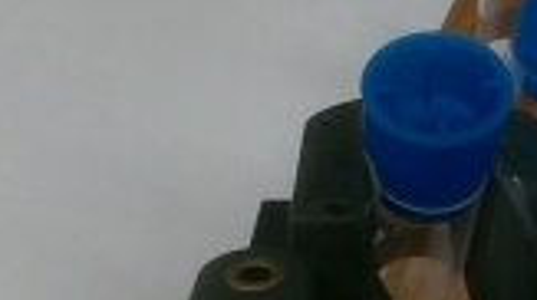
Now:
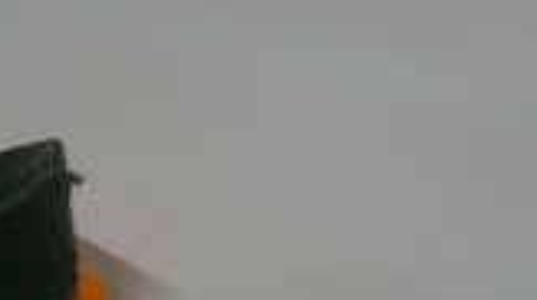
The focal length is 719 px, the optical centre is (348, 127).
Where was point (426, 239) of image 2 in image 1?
[72, 77]
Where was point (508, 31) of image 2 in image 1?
out of view
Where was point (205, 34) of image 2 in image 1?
out of view
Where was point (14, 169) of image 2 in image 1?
on the gripper
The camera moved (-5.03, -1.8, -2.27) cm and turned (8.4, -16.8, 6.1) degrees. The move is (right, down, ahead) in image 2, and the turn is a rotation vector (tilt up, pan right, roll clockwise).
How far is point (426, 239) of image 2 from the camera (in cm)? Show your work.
Match in image 1: (72, 77)
Lens distortion: small
With the camera's turn undone = (72, 77) rotated by (-8.4, 16.8, -6.1) degrees = (297, 200)
Parallax in x = 297 − 426 = -129 px
Pixels from centre = 297 − 348 = -51 px
Depth = (focal length × move right − pixels from centre × move ahead) / parallax = (719 × (-5.03) − (-51) × (-2.27)) / (-129) = (-3616.57 − 115.77) / (-129) = -3732.34 / (-129) = 28.9 cm
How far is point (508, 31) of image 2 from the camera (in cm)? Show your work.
Match in image 1: out of view, so can't triangulate
Depth ≈ 37.5 cm
